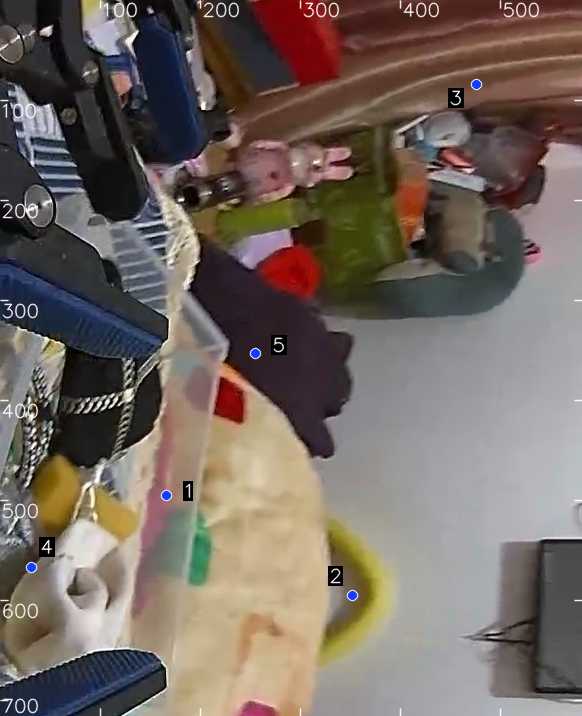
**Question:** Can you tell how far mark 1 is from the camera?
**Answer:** 365 millimetres.

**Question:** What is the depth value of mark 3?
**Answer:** 1731 millimetres.

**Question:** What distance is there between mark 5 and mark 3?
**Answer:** 1412 millimetres.

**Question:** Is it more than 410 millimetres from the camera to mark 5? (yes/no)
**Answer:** Yes.

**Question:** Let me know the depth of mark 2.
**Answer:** 1497 millimetres.

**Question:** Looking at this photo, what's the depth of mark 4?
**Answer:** 236 millimetres.

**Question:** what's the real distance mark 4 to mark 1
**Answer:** 135 millimetres.

